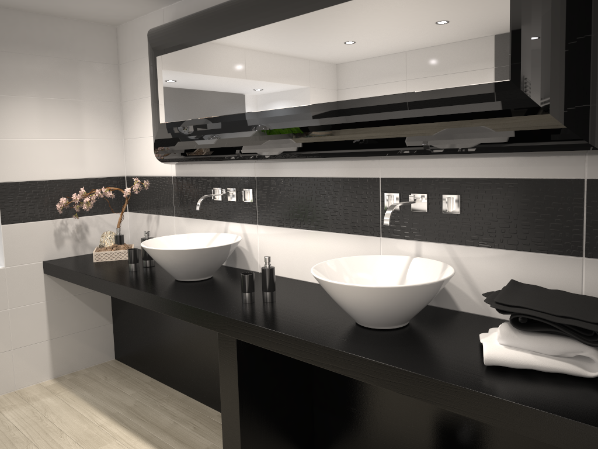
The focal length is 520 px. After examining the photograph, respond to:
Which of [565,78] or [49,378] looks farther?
[49,378]

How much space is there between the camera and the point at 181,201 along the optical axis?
138 inches

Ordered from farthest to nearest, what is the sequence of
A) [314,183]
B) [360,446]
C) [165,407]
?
[165,407] → [314,183] → [360,446]

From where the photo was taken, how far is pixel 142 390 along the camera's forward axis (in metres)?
3.43

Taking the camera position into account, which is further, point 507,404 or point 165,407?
point 165,407

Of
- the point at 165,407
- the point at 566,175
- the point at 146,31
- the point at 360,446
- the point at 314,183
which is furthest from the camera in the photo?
the point at 146,31

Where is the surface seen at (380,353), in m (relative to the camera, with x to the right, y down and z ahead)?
(0.27, 0.49, 1.73)

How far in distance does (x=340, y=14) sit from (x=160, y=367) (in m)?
2.60

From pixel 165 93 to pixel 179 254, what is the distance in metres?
1.01

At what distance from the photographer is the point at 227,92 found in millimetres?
2674

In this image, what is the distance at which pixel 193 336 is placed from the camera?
3.23 metres

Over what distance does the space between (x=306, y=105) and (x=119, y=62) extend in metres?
2.22

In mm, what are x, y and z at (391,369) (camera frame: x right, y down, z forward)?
(292, 509, 1631)

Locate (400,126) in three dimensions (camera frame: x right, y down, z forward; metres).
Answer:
(0.39, -0.31, 2.02)

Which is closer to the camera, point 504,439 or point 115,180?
point 504,439

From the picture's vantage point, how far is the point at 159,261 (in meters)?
2.77

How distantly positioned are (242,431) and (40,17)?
9.80ft

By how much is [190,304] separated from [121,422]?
1.15m

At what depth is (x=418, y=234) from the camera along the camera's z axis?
228cm

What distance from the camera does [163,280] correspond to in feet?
9.51

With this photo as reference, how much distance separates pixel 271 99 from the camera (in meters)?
2.46

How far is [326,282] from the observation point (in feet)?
6.20

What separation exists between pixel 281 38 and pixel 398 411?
5.67 ft
